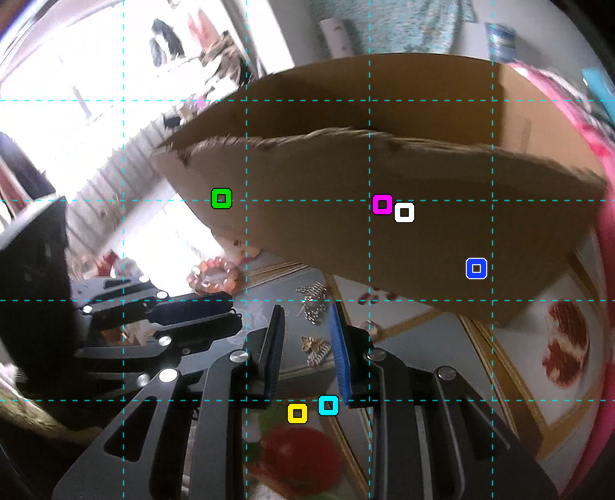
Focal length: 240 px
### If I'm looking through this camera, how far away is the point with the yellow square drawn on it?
11.7 cm

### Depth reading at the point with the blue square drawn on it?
8.2 cm

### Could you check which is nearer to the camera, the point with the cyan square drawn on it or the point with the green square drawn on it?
The point with the cyan square drawn on it

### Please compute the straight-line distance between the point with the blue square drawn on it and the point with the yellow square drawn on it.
12.2 cm

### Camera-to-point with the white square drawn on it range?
8.4 cm

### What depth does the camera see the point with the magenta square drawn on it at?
8.7 cm

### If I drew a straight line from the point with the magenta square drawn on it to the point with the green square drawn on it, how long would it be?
11.9 cm

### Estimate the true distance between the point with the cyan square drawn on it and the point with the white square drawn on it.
10.9 cm

